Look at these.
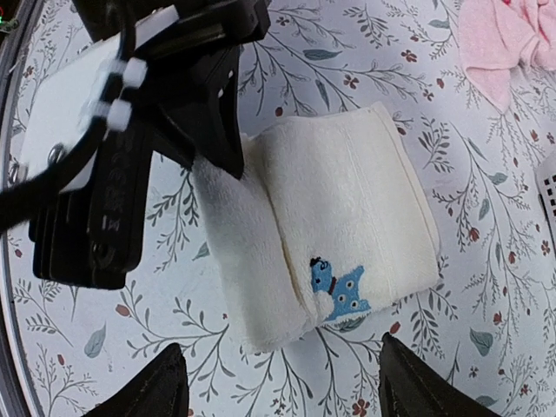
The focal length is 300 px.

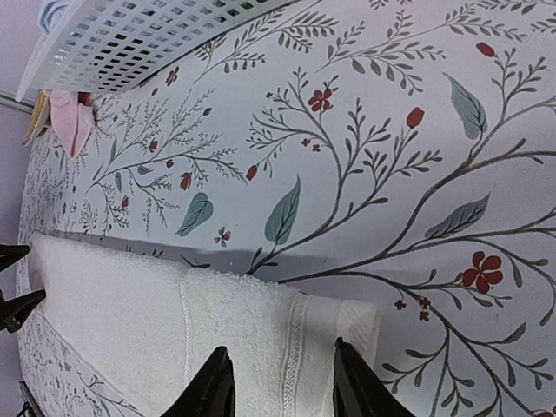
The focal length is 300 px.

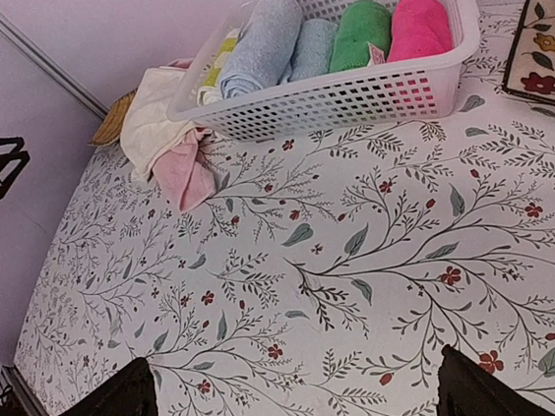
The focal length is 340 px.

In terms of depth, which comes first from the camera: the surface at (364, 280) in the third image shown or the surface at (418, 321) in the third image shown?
surface at (418, 321) in the third image shown
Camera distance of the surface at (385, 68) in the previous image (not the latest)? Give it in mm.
123
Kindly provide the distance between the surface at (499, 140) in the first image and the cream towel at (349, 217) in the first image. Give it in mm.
192
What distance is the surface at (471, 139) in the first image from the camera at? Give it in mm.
227
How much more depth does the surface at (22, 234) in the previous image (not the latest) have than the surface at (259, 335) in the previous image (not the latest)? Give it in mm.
357
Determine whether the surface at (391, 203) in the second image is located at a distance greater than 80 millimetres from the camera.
yes
